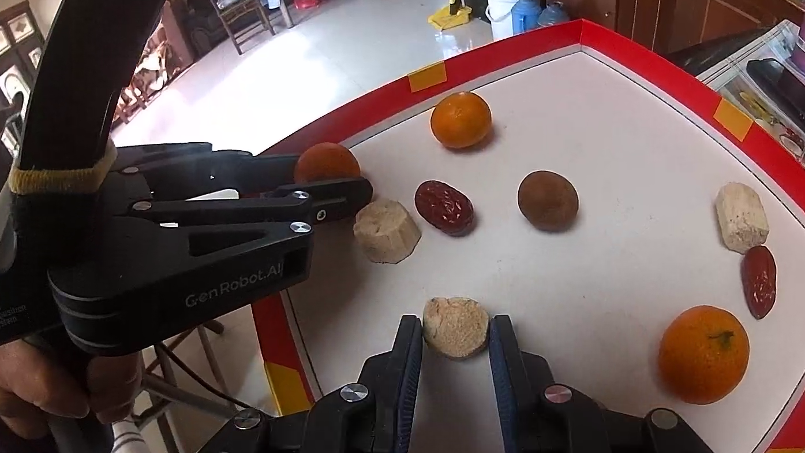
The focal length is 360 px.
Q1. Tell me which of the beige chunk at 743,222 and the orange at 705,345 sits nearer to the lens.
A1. The orange

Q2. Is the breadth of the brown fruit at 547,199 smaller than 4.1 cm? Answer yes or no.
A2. Yes

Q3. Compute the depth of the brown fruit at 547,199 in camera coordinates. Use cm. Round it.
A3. 14 cm

